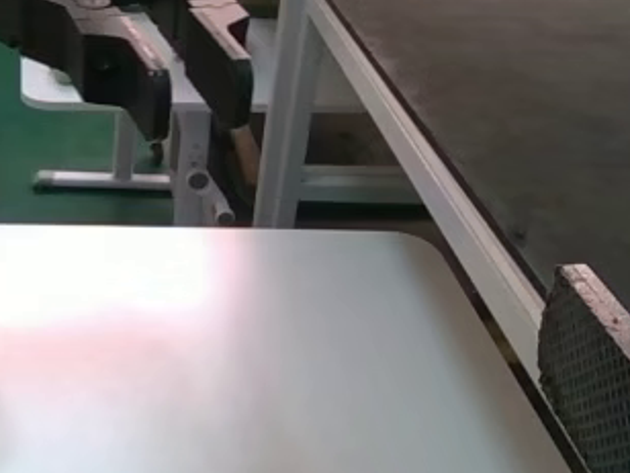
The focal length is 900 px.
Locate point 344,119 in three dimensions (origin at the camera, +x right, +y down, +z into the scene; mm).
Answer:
(34, -152, 1183)

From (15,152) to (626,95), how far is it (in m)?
2.062

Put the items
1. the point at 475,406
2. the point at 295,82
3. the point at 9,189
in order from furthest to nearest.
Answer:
the point at 9,189 → the point at 295,82 → the point at 475,406

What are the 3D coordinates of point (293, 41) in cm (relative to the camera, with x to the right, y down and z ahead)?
(-2.9, -23.3, 108.0)

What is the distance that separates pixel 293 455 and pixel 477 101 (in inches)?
12.44

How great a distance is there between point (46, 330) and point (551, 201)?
0.422 meters

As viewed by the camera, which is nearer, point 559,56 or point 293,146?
point 559,56

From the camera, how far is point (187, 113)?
1.462 m

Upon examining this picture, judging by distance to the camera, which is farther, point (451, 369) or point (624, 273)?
point (451, 369)

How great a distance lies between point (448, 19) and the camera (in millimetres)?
912

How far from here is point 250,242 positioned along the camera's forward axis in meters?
0.898

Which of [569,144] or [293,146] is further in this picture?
[293,146]

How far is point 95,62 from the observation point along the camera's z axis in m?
0.249

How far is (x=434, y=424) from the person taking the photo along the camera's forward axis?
2.329 feet

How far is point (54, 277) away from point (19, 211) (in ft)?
4.955

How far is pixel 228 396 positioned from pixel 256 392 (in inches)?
0.93

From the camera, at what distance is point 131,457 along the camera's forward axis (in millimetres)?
642

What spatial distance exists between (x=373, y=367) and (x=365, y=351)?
2.1 cm

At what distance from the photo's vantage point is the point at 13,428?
0.649 metres

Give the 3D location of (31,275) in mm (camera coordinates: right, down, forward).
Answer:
(-268, 37, 815)

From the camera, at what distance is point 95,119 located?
106.84 inches

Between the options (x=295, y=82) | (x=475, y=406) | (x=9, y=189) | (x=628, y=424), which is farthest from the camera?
(x=9, y=189)

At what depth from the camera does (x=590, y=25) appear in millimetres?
933
